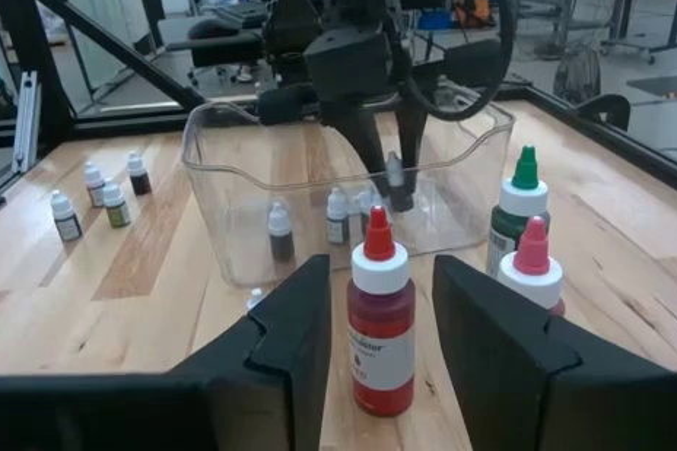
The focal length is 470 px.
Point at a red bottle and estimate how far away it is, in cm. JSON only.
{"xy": [383, 292], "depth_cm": 22.0}
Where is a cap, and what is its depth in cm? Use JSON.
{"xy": [279, 218], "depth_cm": 32.0}
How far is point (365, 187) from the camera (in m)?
0.330
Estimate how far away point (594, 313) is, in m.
0.322
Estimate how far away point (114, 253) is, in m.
0.423
